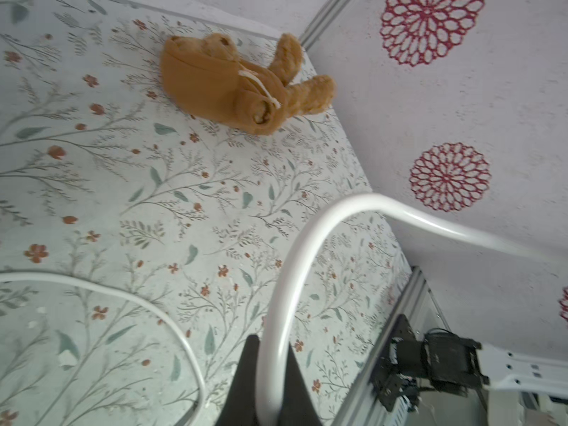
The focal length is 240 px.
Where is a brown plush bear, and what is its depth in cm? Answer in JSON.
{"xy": [240, 81], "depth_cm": 35.4}
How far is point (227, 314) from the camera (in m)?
0.31
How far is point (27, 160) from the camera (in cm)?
24.4
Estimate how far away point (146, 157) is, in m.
0.32
